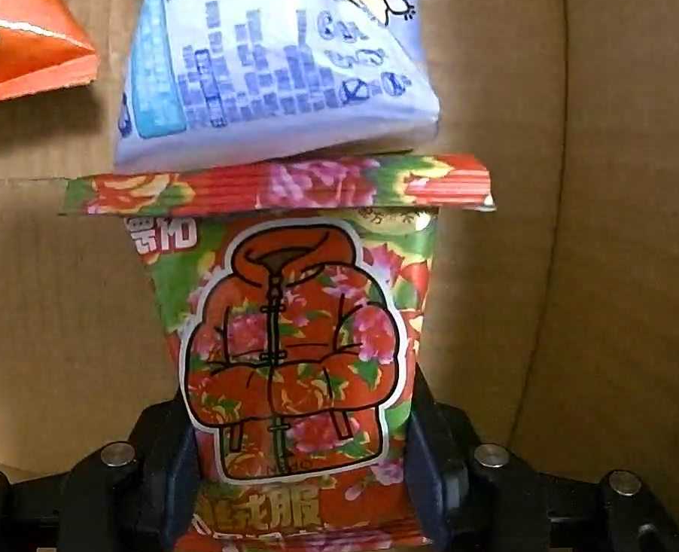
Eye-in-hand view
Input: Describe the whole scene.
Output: A black two-fingered gripper is at the bottom of the view, around a red floral packet with a cartoon jacket on it. A pale blue and white packet lies just beyond it, and part of an orange-red packet shows at the upper left. The surroundings are brown and look like the inside of a cardboard box.
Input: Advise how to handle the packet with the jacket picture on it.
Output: Grip gently to avoid crushing it.
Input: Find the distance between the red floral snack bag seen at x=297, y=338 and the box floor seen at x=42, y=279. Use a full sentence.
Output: The segment joining the red floral snack bag seen at x=297, y=338 and the box floor seen at x=42, y=279 has a length of 3.8 inches.
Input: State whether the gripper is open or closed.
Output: The gripper's fingers are apart, with the floral packet between them.
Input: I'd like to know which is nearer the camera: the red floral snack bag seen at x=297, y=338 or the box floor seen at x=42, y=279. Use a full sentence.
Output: Depth-wise, of the red floral snack bag seen at x=297, y=338 and the box floor seen at x=42, y=279, the nearer is the red floral snack bag.
